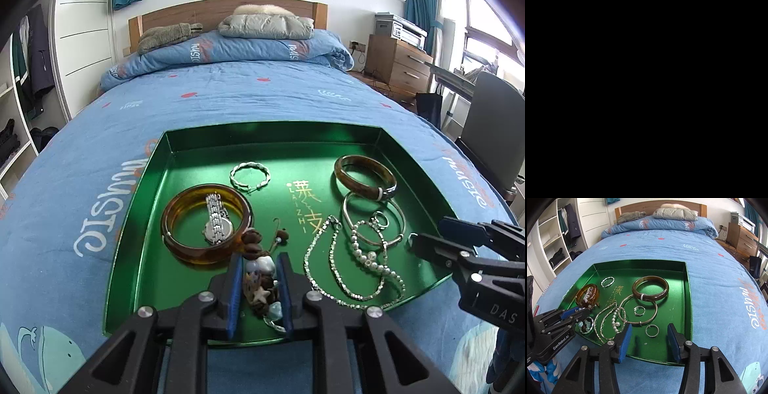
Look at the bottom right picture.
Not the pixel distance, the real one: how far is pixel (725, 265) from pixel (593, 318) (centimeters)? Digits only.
48
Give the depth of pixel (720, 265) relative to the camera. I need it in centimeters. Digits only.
27
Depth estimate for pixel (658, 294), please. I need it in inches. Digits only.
6
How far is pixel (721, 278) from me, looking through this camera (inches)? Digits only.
8
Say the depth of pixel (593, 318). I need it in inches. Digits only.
6
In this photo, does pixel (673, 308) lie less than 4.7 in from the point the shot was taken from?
no
